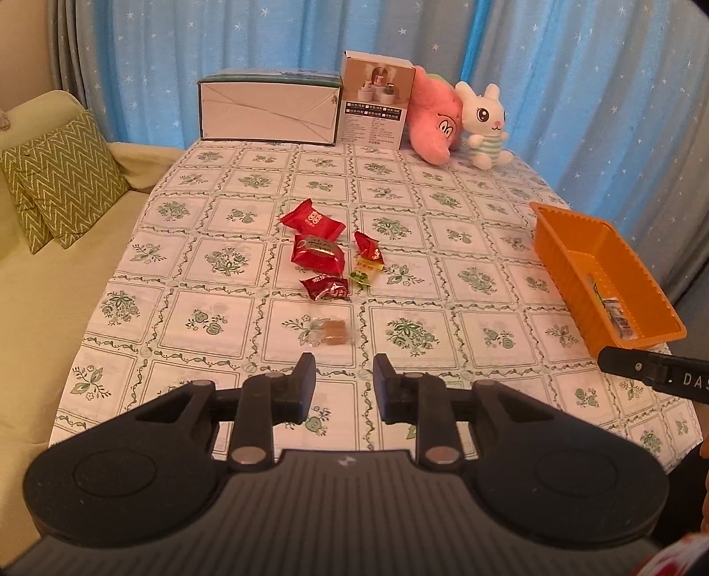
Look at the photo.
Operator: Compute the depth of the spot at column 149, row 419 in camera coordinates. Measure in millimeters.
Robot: I'd estimate 70 millimeters.
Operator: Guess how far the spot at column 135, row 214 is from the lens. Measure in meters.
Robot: Estimated at 0.946 meters.
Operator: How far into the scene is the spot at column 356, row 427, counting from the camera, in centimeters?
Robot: 25.3 centimeters, roughly.
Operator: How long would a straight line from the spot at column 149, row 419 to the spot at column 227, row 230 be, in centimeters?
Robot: Roughly 36.5 centimeters in a straight line.
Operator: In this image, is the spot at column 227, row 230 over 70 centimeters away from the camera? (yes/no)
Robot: No.
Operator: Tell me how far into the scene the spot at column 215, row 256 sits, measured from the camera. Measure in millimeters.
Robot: Somewhere near 371 millimeters.
